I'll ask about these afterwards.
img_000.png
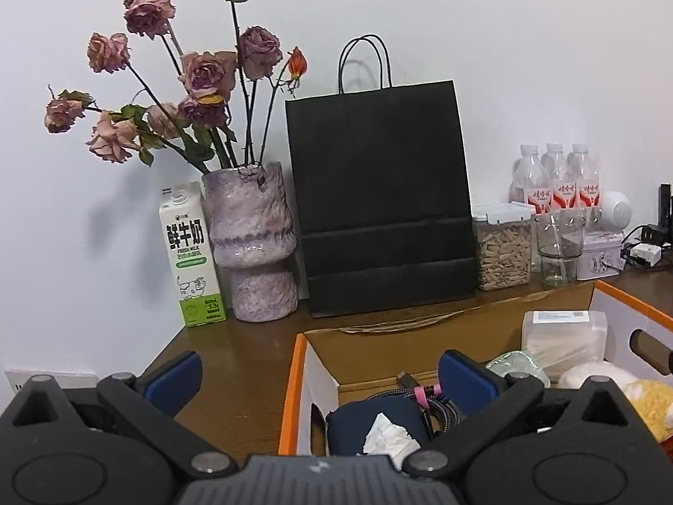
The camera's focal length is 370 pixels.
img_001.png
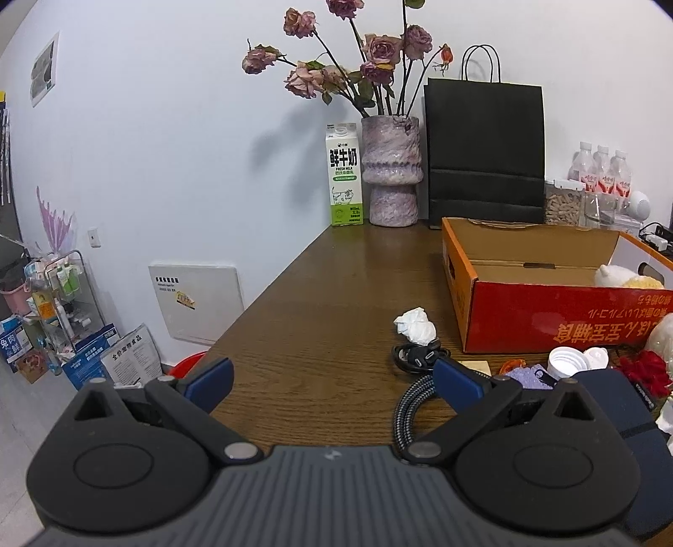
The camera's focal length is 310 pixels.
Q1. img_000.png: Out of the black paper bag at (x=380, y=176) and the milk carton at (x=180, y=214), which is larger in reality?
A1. The black paper bag.

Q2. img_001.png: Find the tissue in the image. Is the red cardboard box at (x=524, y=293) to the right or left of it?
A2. Right.

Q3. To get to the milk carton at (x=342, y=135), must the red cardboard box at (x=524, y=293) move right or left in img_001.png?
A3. Left.

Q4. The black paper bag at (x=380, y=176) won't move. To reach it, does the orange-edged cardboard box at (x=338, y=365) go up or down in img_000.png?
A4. Up.

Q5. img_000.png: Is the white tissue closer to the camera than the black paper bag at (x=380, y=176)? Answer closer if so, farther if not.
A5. Closer.

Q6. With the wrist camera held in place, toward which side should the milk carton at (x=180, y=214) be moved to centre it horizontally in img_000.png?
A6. Right.

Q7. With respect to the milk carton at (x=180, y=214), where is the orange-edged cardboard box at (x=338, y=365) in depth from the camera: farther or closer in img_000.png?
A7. Closer.

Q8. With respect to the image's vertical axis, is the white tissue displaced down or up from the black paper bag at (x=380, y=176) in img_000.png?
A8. Down.

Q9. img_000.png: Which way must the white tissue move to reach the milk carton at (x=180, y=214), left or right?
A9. Left.

